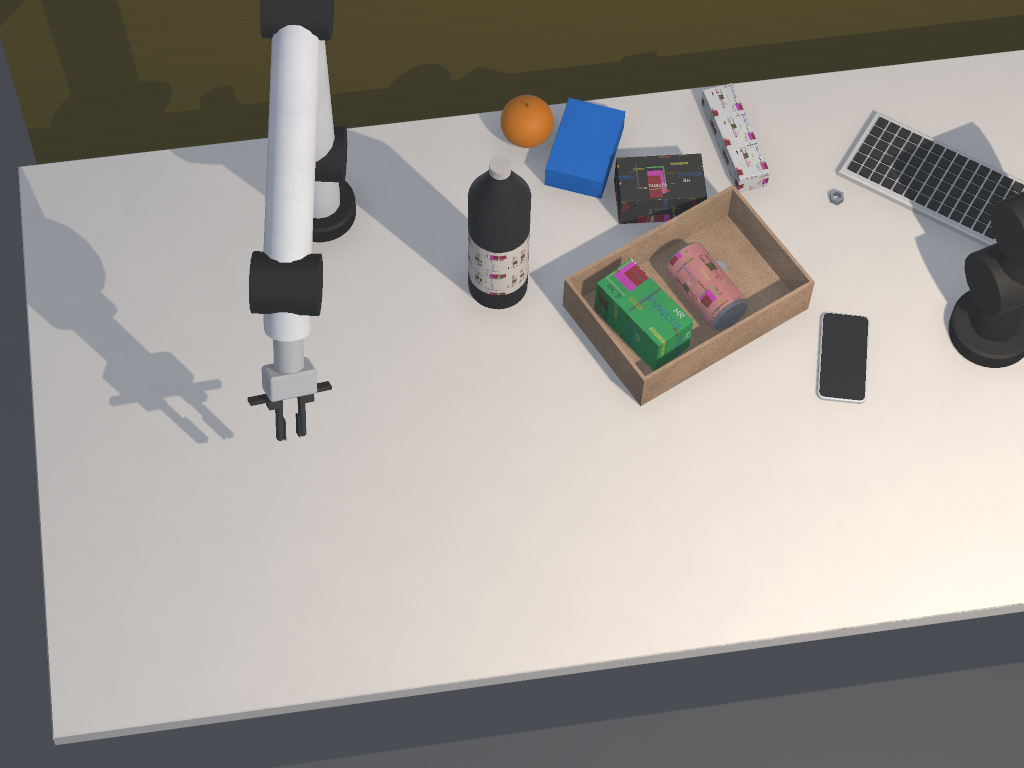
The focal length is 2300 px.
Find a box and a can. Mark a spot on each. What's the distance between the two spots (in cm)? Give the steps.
Box: pixel (643, 315), depth: about 326.8 cm
Can: pixel (706, 286), depth: about 331.0 cm
Difference in the image plane: about 10.3 cm
Depth difference = 331.0 - 326.8 = 4.2 cm
Straight-line distance = sqrt(difference in the image plane^2 + depth difference^2) = sqrt(10.3^2 + 4.2^2) = 11.1 cm
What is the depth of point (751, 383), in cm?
331.0
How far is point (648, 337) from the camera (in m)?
3.256
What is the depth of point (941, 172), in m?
3.471
